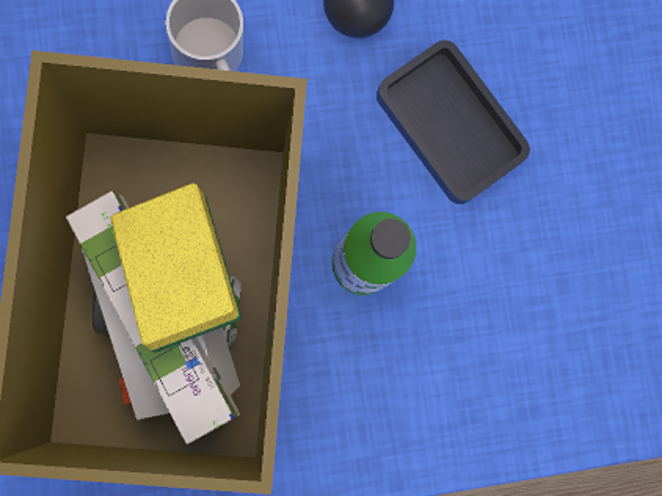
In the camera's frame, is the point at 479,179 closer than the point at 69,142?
No

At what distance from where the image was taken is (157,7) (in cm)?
97.6

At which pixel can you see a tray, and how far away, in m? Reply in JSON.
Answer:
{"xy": [452, 121], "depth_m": 0.984}

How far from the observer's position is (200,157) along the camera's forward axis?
0.958 metres

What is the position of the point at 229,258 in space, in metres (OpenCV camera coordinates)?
(-0.094, 0.009, 0.949)

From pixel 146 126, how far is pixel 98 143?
0.233 feet

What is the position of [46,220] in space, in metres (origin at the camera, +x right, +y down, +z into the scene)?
(-0.224, -0.022, 0.805)

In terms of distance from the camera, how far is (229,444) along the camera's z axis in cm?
92.8

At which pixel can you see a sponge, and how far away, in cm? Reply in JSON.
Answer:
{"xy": [174, 269], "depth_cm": 76.0}

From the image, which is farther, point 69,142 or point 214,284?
point 69,142

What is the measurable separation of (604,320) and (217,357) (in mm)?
380

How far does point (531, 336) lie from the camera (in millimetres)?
968

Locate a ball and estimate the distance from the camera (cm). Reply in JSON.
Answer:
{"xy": [358, 2], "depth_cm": 92.7}

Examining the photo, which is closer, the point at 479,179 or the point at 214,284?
the point at 214,284

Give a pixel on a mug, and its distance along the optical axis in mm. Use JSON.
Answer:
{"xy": [206, 29], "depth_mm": 973}

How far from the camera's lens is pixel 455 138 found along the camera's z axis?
0.983 meters

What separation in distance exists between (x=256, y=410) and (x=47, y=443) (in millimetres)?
185

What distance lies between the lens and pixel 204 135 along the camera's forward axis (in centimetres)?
92.4

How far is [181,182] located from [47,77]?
215 millimetres

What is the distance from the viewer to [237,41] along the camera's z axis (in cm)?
89.9

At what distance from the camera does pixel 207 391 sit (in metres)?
0.796
